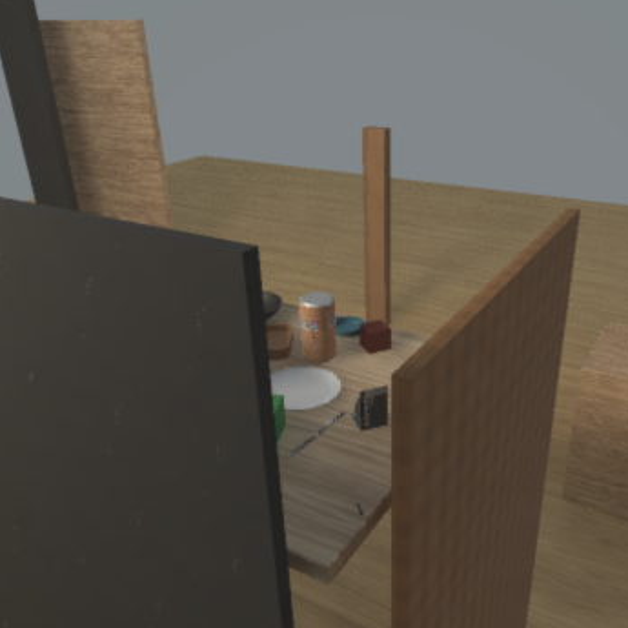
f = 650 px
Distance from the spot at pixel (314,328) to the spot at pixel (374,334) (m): 0.12 m
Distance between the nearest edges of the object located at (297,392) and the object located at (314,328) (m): 0.03 m
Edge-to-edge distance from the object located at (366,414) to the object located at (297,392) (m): 0.05 m
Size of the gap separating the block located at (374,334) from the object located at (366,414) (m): 0.20 m
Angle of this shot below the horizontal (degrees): 25 degrees
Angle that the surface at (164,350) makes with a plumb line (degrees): 0 degrees
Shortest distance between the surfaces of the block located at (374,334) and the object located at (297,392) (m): 0.11 m
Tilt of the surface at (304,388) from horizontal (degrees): 0 degrees
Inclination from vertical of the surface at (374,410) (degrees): 0 degrees
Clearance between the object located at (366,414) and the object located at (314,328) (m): 0.19 m
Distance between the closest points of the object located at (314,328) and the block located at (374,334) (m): 0.06 m
